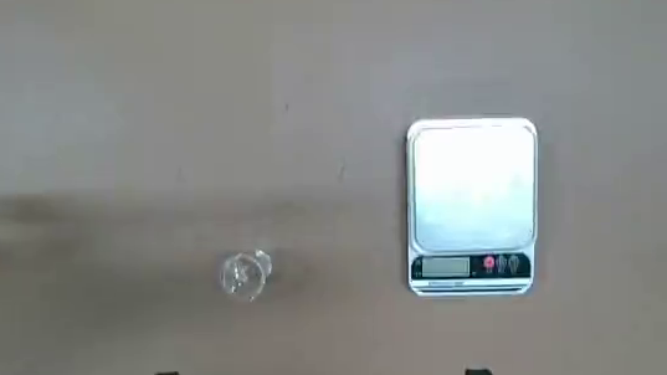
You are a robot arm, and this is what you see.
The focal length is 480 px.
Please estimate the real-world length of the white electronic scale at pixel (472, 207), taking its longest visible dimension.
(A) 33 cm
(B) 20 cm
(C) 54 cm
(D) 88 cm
B
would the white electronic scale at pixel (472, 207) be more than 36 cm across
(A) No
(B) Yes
A
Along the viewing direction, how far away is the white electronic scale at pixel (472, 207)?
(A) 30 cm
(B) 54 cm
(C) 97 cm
B
